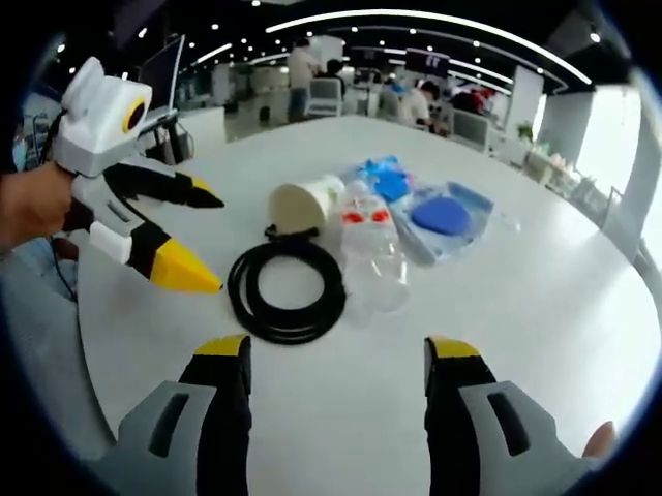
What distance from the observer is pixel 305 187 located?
0.677ft

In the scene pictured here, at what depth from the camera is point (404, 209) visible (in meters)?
0.29

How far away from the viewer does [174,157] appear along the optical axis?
60.3 cm

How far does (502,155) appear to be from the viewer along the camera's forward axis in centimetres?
187.9

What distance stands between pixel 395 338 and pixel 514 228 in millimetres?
331

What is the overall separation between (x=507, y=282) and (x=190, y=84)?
18.932 feet

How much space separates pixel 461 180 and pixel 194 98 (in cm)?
556.4

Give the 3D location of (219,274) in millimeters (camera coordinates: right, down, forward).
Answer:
(-120, 32, 204)

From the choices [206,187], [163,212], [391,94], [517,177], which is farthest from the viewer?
[391,94]

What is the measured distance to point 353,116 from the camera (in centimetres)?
94.0

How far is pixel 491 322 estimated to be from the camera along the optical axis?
0.17 meters

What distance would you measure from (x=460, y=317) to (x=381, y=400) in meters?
0.11

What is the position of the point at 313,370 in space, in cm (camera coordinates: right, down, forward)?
(-1.6, 9.5, 14.3)

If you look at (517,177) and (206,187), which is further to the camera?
(517,177)

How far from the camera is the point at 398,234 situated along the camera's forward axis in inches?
10.58

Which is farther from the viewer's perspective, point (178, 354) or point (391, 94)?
point (391, 94)

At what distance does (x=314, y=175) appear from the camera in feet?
1.25

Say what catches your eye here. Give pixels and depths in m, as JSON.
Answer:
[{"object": "blue disc", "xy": [447, 218], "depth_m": 0.286}, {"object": "red label", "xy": [380, 216], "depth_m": 0.201}, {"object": "blue crinkled bag", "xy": [385, 182], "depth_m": 0.329}]
